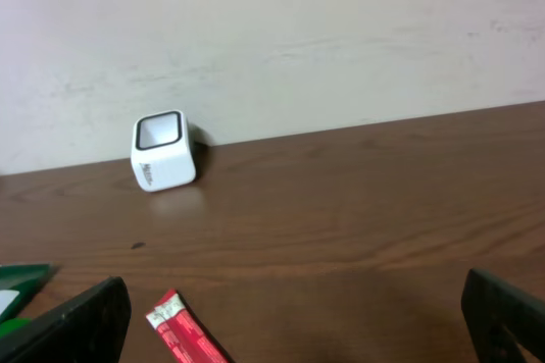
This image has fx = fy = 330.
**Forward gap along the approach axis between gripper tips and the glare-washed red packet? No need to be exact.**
11 centimetres

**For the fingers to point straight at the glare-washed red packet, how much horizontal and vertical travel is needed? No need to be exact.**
7 centimetres left; 15 centimetres down

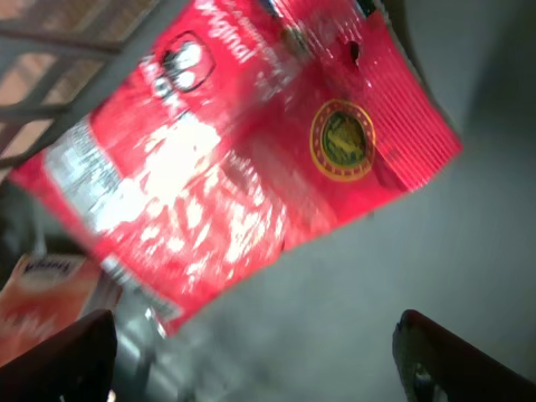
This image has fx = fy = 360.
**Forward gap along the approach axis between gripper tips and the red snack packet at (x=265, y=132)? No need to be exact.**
5 centimetres

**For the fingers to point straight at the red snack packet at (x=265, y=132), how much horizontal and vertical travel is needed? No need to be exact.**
1 centimetre right; 4 centimetres up

